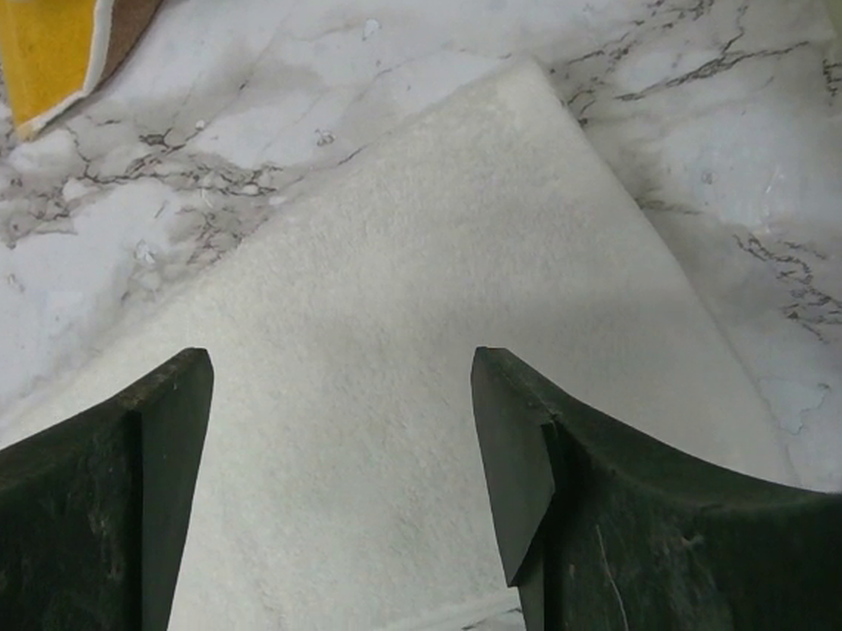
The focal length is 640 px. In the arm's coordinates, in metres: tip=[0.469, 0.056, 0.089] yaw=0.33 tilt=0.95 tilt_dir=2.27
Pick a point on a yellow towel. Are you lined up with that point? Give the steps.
Yellow towel: at (74, 0)
Spot straight below the gripper: (448, 331)
Error right in the image ≈ -0.162 m
Error up in the image ≈ 0.138 m
Image right, in the arm's axes = (cos(yaw), sin(yaw)) = (cos(0.33), sin(0.33)) = (0.946, 0.324)
Image up, in the arm's axes = (-sin(yaw), cos(yaw)) = (-0.324, 0.946)
Move = error right × image right + error up × image up = -0.162 × (0.946, 0.324) + 0.138 × (-0.324, 0.946) = (-0.198, 0.078) m
Goal = tip + move = (0.469, 0.056) + (-0.198, 0.078) = (0.271, 0.134) m
Length of the move = √((-0.198)² + 0.078²) = 0.213 m
Lined up (within 0.02 m)? 0.213 ≥ 0.02, so no
